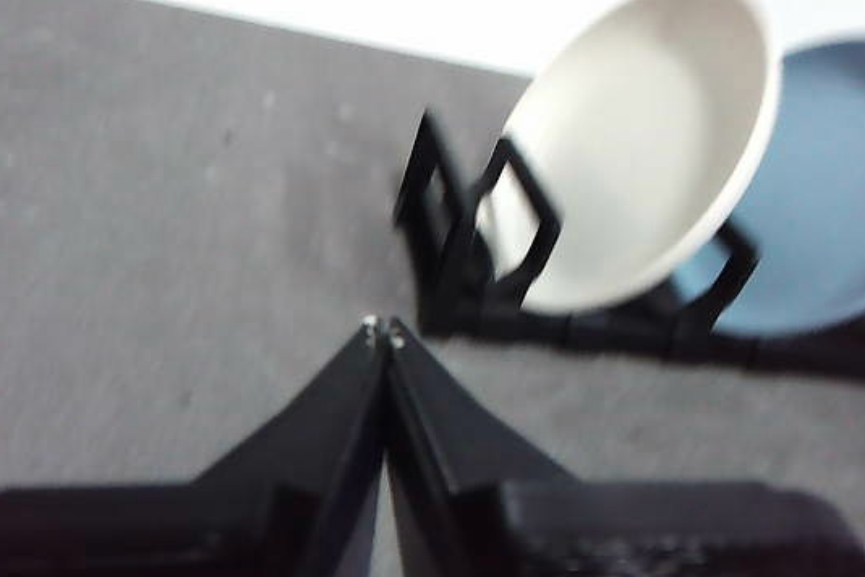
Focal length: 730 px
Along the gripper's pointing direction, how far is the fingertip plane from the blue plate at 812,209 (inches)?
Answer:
11.5 in
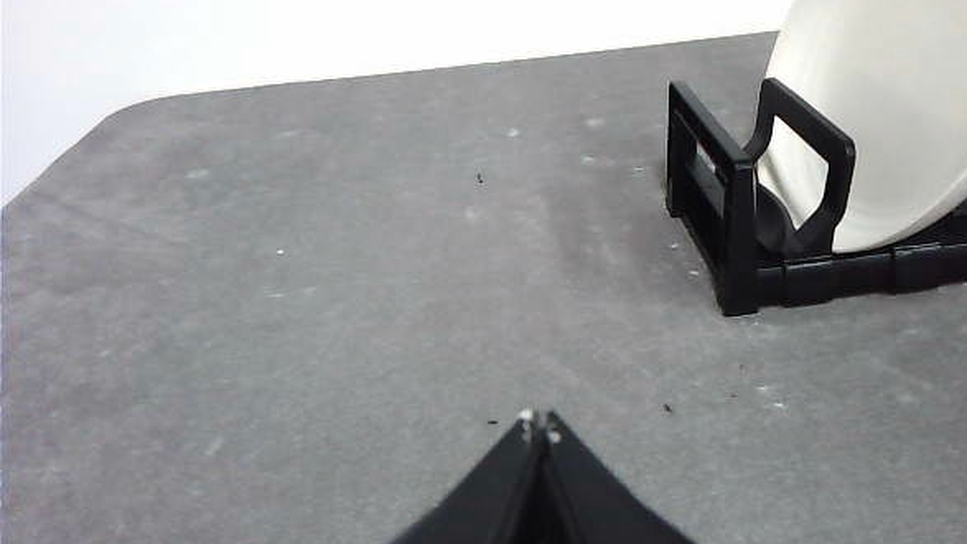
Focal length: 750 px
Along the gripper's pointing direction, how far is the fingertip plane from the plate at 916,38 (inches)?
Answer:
10.7 in
